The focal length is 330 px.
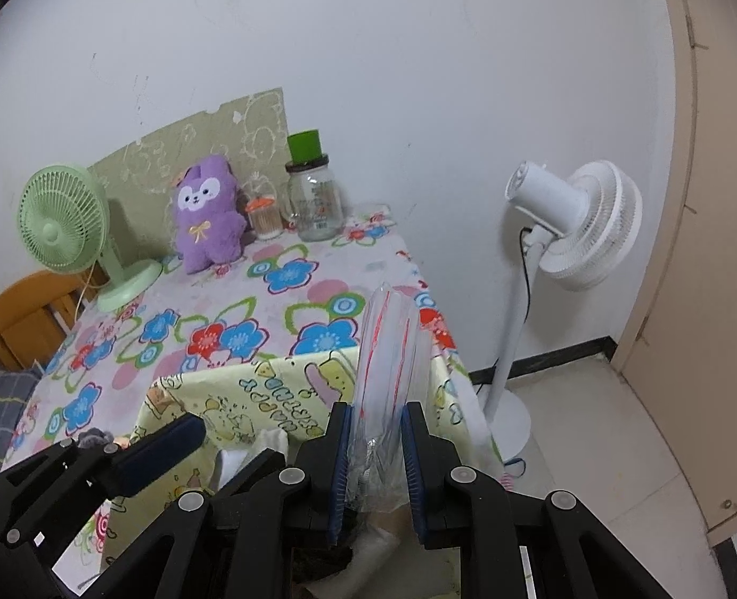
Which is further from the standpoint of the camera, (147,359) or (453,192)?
(453,192)

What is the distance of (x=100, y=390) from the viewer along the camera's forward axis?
32.7cm

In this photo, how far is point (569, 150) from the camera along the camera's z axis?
628mm

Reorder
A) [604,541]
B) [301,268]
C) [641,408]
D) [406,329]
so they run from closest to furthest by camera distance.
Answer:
[604,541], [406,329], [301,268], [641,408]

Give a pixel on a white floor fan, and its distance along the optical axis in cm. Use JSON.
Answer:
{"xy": [575, 226], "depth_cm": 52.4}

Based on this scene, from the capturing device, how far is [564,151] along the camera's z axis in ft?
2.067

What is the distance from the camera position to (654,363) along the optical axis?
815 mm

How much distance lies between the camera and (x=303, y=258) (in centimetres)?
50.6

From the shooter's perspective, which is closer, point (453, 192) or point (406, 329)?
point (406, 329)

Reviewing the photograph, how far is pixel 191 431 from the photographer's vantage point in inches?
4.96

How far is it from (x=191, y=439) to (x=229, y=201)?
0.508m

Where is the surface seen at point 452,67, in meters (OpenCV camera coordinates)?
(0.162, -0.468, 0.520)

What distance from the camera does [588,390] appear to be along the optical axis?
1.003m

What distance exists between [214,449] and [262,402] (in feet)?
0.263

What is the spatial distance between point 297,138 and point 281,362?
0.399m

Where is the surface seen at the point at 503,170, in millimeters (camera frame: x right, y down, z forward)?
(299, -296, 654)

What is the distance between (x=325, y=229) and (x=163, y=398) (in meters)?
0.400

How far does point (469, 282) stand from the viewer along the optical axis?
816 millimetres
